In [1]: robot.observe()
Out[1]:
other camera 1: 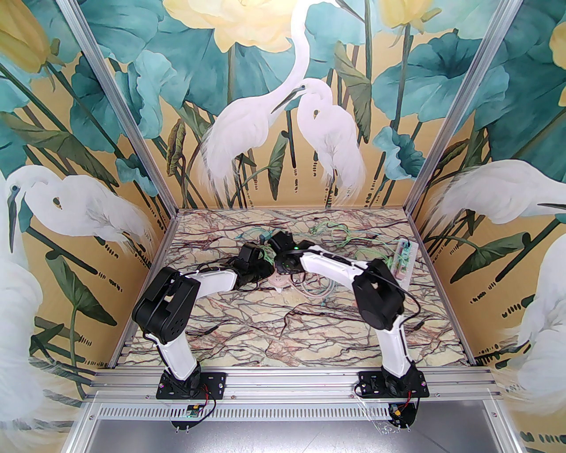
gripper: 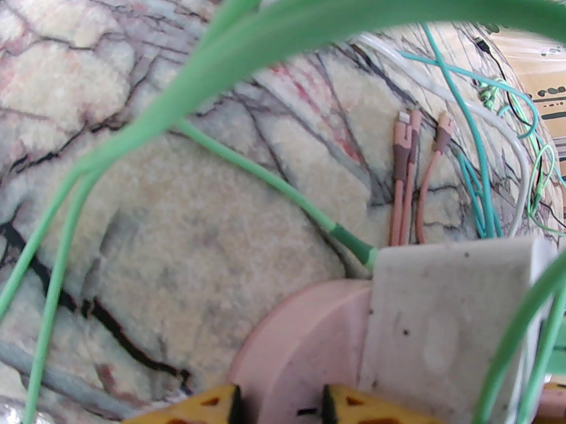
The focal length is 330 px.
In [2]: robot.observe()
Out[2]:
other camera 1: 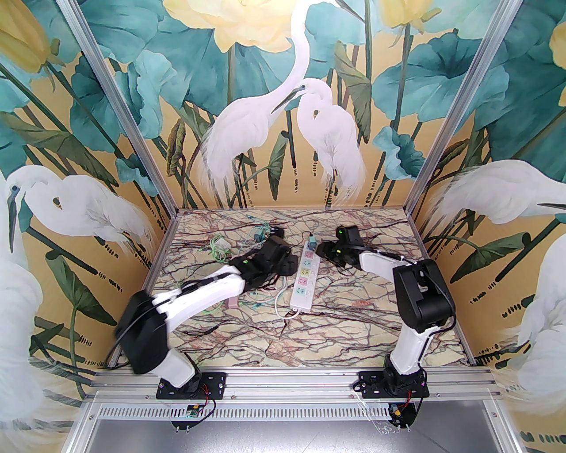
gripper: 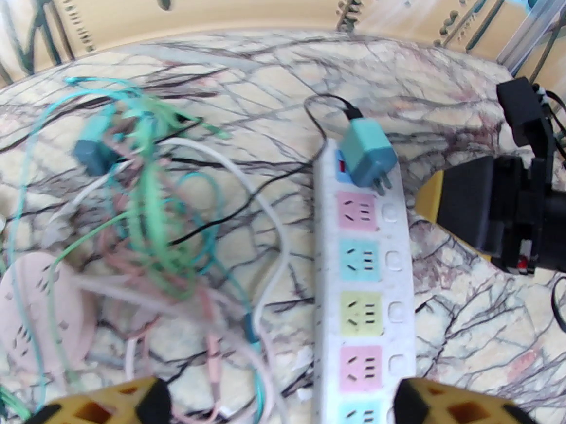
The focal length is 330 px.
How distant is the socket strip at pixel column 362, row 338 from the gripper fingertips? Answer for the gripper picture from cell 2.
151 millimetres
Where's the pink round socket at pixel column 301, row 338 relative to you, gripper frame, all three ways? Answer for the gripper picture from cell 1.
10 millimetres right; 17 millimetres up; 4 millimetres forward
